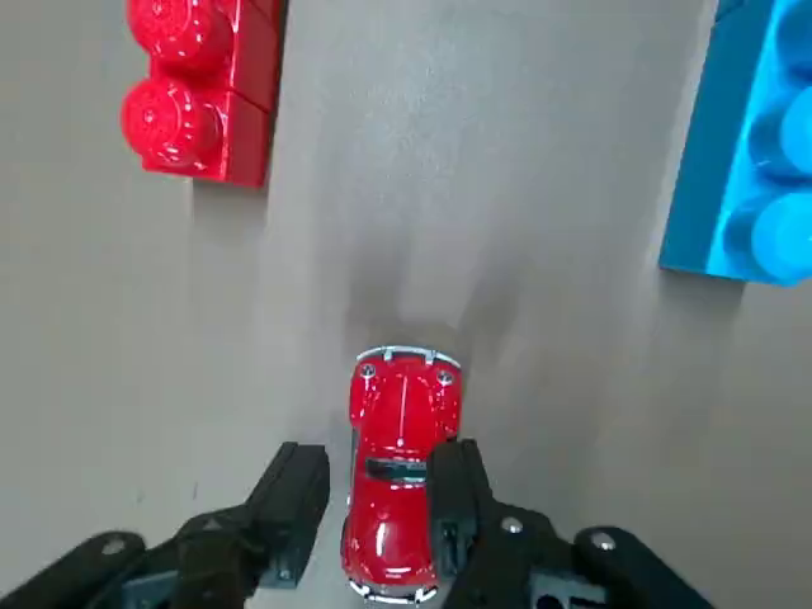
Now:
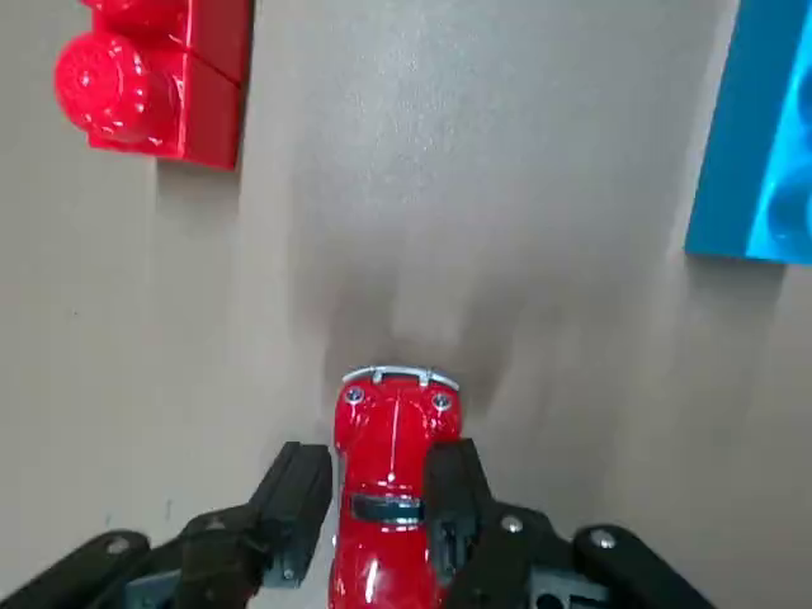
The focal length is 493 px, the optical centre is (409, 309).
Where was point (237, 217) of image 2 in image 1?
[264, 230]
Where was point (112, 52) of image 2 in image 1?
[170, 93]
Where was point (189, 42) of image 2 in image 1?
[232, 82]
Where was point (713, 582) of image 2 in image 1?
[682, 561]
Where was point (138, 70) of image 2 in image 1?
[189, 106]
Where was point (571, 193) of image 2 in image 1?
[559, 214]
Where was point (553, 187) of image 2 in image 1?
[544, 208]
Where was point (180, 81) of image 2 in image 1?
[224, 115]
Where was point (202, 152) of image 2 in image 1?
[237, 174]
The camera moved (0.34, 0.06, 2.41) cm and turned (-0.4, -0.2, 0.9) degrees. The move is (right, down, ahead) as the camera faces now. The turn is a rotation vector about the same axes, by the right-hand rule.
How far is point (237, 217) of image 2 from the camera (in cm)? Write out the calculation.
In image 1: (264, 230)
Lens distortion: small
With the camera's turn undone = (264, 230) rotated by (0.4, 0.2, -0.9) degrees = (264, 229)
Disparity in x = 264 − 237 = 27 px
Pixels from centre = 264 − 409 = -145 px
Depth = (focal length × move right − pixels from centre × move ahead) ÷ disparity = (493 × 0.34 − (-145) × 2.41) ÷ 27 = (167.62 − (-349.45)) ÷ 27 = 517.07 ÷ 27 = 19.2 cm
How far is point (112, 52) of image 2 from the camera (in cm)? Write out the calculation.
In image 1: (170, 93)
Lens distortion: small
With the camera's turn undone = (170, 93) rotated by (0.4, 0.2, -0.9) degrees = (168, 93)
Disparity in x = 168 − 112 = 56 px
Pixels from centre = 168 − 409 = -241 px
Depth = (focal length × move right − pixels from centre × move ahead) ÷ disparity = (493 × 0.34 − (-241) × 2.41) ÷ 56 = (167.62 − (-580.81)) ÷ 56 = 748.43 ÷ 56 = 13.4 cm
